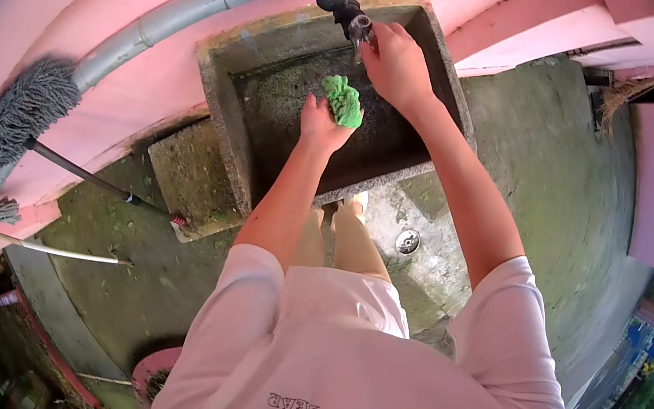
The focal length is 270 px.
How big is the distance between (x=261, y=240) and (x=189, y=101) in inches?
32.87

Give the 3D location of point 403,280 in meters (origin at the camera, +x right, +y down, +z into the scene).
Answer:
(0.478, 0.484, 1.577)

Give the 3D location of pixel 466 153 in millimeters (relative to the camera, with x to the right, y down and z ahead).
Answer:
(150, -55, 253)

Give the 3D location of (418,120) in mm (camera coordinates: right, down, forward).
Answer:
(96, -89, 258)

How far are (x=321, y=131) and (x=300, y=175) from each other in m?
0.088

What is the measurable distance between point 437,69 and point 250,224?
60.2 centimetres

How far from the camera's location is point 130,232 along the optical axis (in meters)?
1.279

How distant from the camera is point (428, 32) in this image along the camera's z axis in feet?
1.769

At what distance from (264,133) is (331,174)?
0.254 metres

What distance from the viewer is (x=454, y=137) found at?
0.253 metres

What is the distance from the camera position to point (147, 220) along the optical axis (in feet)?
4.185

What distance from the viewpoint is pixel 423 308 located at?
165.2 cm

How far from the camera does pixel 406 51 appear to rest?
248 millimetres

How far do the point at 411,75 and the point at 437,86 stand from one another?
1.539 feet

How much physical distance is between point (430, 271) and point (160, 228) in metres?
1.648

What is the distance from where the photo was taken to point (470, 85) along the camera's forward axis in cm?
127.1

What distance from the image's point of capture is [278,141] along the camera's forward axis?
773 mm

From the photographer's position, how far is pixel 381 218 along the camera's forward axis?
1414 mm
